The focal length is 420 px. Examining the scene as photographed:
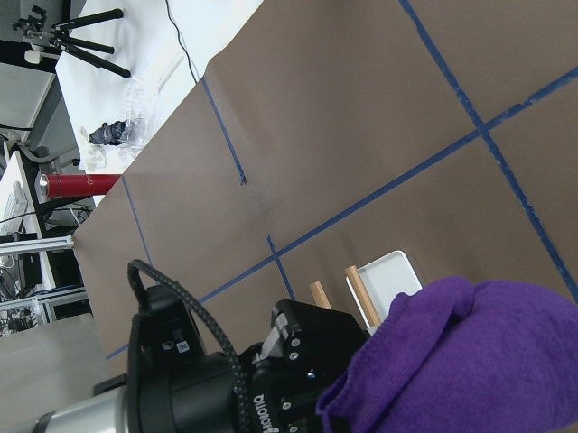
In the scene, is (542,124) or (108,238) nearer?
(542,124)

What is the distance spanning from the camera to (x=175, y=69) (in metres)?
1.082

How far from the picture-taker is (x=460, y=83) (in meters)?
0.528

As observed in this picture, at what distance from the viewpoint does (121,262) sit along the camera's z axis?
115.2cm

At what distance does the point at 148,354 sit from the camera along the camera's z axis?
0.904 ft

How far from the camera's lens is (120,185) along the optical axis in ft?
3.678

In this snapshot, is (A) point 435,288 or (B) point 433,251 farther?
(B) point 433,251

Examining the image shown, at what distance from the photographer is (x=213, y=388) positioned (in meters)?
0.235

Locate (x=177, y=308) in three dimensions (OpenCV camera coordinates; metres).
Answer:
(-0.076, 0.062, 0.280)

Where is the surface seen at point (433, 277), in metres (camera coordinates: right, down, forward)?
(0.196, 0.086, 0.574)

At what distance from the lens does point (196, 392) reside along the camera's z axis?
0.234 metres

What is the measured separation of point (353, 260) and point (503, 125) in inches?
11.14

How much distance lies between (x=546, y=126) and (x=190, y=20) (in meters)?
0.860

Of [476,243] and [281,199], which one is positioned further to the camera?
[281,199]

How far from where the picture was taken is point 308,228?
0.710 meters

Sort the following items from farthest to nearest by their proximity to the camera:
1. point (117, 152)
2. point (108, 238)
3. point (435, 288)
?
point (117, 152) > point (108, 238) > point (435, 288)

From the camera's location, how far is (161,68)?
1125 mm

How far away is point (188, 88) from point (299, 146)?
48.5 cm

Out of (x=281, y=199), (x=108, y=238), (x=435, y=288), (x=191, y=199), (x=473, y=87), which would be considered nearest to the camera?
(x=435, y=288)

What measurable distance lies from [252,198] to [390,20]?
1.260ft

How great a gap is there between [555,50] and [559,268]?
243 mm

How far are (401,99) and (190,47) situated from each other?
0.658 meters

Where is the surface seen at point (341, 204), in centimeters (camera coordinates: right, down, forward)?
(8.2, -1.7, 66.1)
